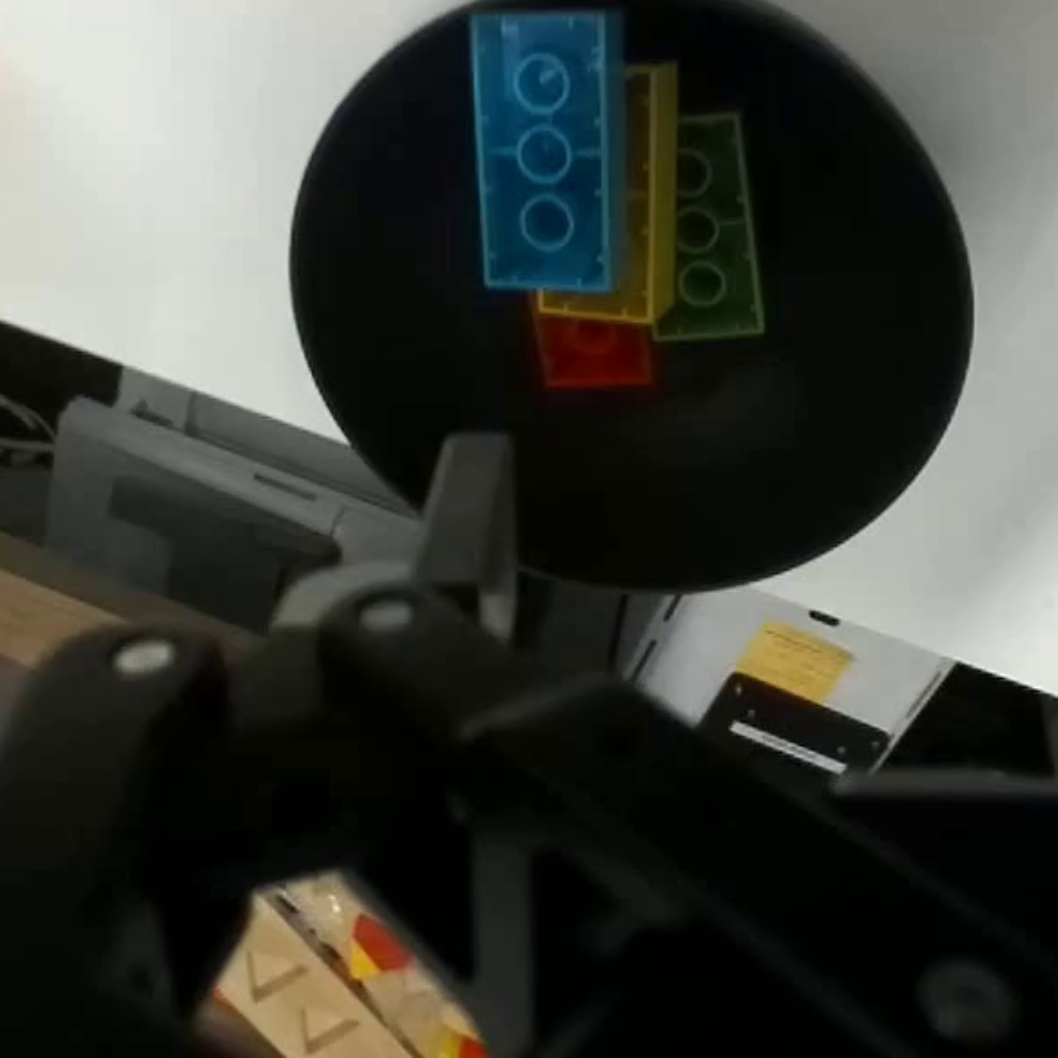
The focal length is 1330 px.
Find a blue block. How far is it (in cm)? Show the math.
Location: (551, 91)
Edges: (546, 14), (555, 289)
Apparent size = sqrt((555 - 546)**2 + (289 - 14)**2) = 275 px
Real size ~ 6.0 cm
Depth = focal length * real size / apparent size = 1330 * 6.0 / 275 = 29.0 cm
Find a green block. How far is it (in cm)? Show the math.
Location: (720, 294)
Edges: (700, 116), (710, 340)
Apparent size = sqrt((710 - 700)**2 + (340 - 116)**2) = 224 px
Real size ~ 6.3 cm
Depth = focal length * real size / apparent size = 1330 * 6.3 / 224 = 37.4 cm
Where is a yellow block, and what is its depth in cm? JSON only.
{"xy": [656, 182], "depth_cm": 32.7}
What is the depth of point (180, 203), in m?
0.406
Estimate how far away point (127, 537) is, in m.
1.223
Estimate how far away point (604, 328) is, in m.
0.372
